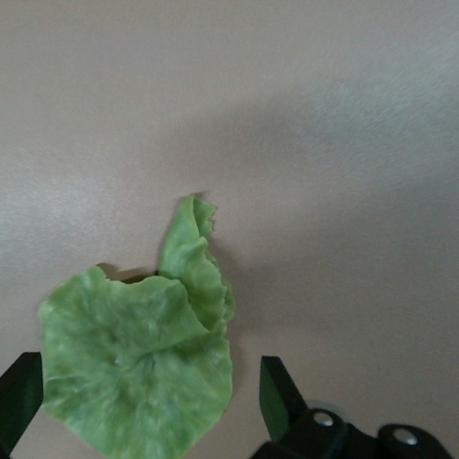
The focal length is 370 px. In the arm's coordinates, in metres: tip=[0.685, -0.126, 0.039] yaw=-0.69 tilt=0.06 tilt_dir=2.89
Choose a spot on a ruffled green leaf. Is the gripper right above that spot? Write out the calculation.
Ruffled green leaf: at (144, 355)
Where the gripper would land: (157, 351)
Gap right in the image: about -0.008 m
Gap up in the image: about -0.005 m
Image right, in the arm's axes = (cos(yaw), sin(yaw)) = (cos(-0.69), sin(-0.69)) = (0.771, -0.637)
Image up, in the arm's axes = (-sin(yaw), cos(yaw)) = (0.637, 0.771)
Move = gap right * image right + gap up * image up = -0.008 * (0.771, -0.637) + (-0.005) * (0.637, 0.771) = (-0.009, 0.001) m
Target = tip + move = (0.685, -0.126) + (-0.009, 0.001) = (0.676, -0.125) m
Distance to move = sqrt((-0.009)^2 + 0.001^2) = 0.009 m
Lined up (within 0.02 m)? 0.009 < 0.02, so yes
